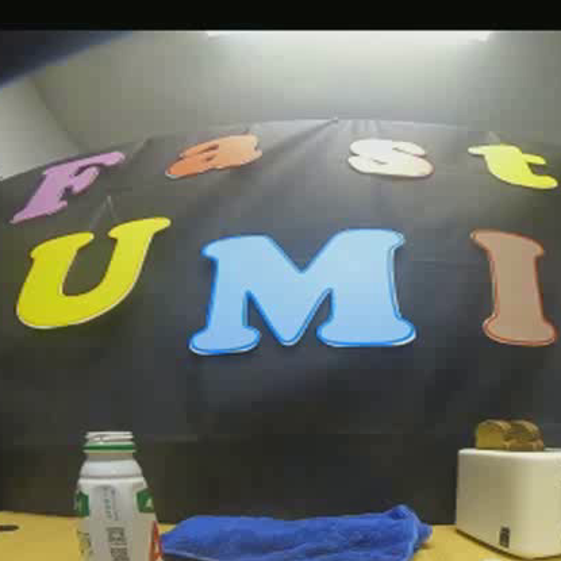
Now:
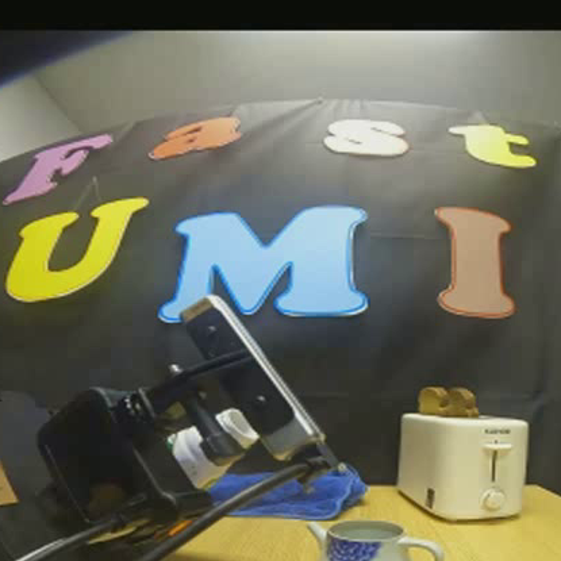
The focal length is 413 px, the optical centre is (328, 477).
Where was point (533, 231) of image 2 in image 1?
out of view
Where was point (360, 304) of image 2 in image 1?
[407, 334]
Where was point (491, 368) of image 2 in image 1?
[538, 397]
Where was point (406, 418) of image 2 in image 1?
[463, 454]
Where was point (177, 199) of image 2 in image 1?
[200, 220]
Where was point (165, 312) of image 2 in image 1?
[197, 343]
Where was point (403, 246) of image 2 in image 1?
[442, 271]
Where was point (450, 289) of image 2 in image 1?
[494, 317]
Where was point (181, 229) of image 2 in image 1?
[209, 251]
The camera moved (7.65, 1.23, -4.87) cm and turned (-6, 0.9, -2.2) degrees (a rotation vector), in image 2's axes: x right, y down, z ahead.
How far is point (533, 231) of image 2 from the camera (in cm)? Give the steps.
Same point in image 1: out of view, so can't triangulate
Depth by eye: about 59.5 cm
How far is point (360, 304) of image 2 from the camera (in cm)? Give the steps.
Same point in image 1: (407, 334)
Lens distortion: too large to triangulate
Depth by eye: about 63.9 cm
